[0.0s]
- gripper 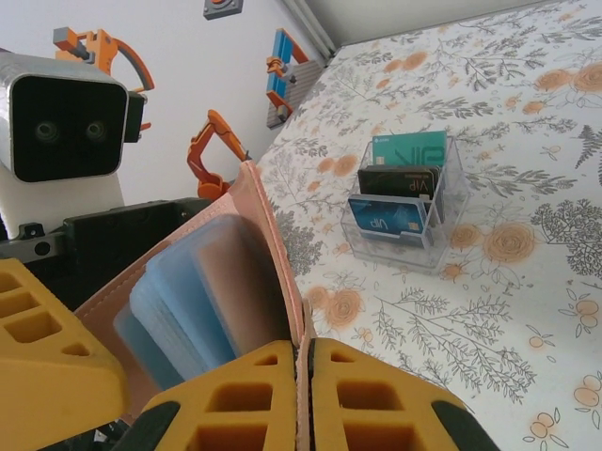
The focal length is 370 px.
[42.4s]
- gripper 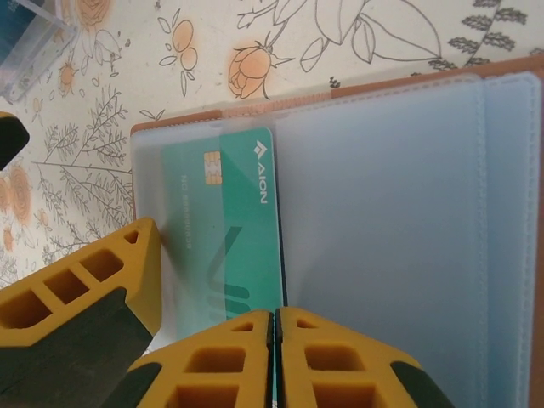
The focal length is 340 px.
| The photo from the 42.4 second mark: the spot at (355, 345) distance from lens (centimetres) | 6.9 |
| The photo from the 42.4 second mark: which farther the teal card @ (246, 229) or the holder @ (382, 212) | teal card |
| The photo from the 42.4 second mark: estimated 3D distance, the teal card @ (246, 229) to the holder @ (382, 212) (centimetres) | 4.3 |
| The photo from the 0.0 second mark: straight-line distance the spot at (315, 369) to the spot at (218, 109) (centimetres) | 72.3 |
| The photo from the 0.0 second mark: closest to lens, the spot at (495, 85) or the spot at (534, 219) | spot at (534, 219) |
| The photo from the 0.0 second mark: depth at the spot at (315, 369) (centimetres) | 7.4 |
